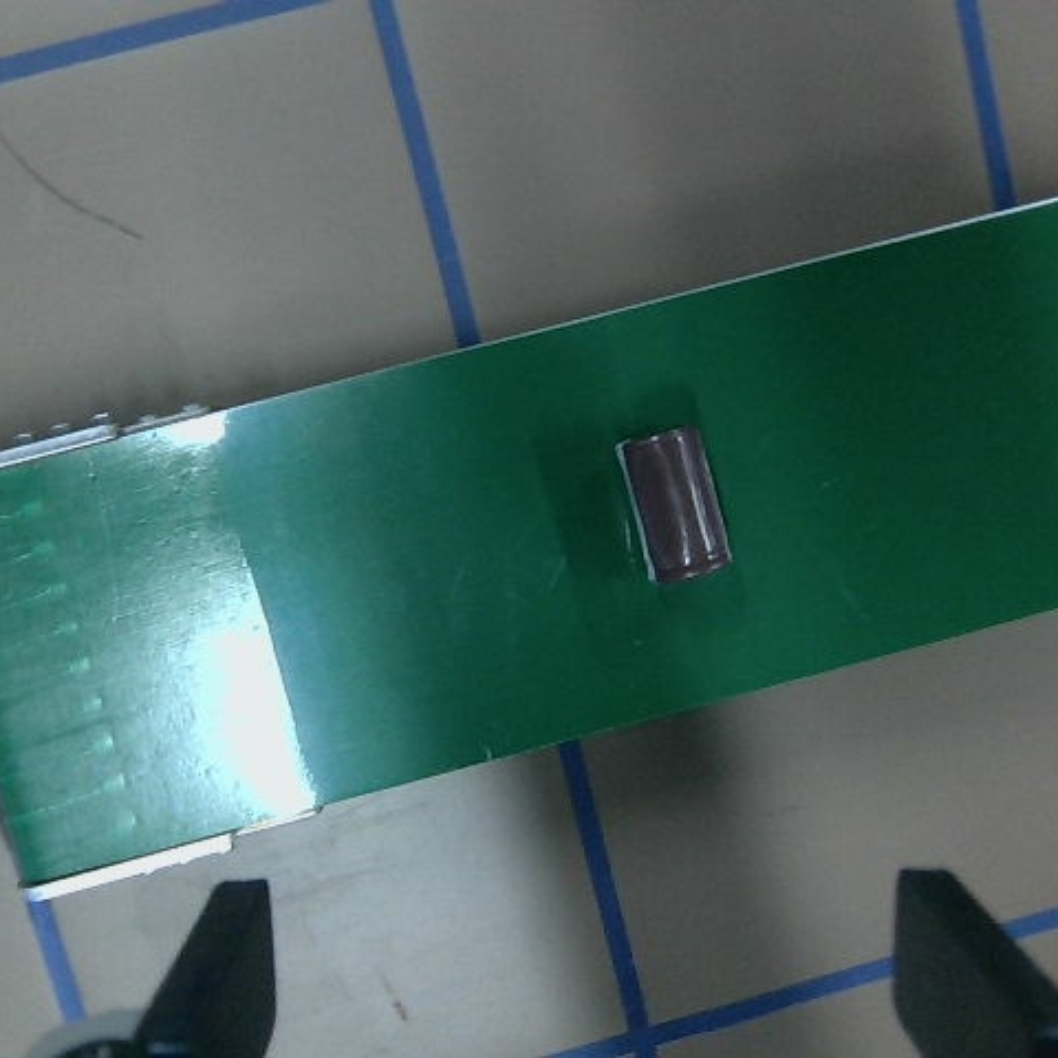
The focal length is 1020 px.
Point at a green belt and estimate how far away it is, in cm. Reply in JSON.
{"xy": [265, 611], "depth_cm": 37.6}
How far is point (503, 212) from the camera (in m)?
0.434
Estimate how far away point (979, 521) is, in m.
0.387
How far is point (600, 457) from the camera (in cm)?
38.0
